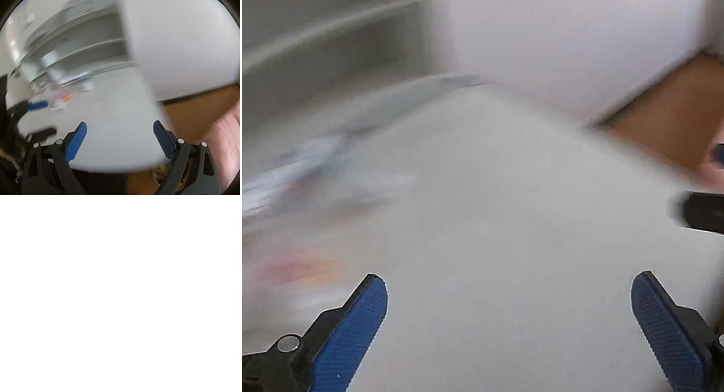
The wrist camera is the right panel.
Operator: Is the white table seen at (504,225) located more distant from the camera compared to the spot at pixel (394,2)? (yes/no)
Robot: no
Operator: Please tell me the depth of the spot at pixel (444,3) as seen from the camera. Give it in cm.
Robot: 56.4cm
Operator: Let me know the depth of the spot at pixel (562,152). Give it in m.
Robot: 0.322m
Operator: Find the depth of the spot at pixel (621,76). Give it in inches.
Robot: 50.7in
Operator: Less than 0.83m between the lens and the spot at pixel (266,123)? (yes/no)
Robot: yes
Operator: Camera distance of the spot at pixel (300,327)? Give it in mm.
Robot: 205mm
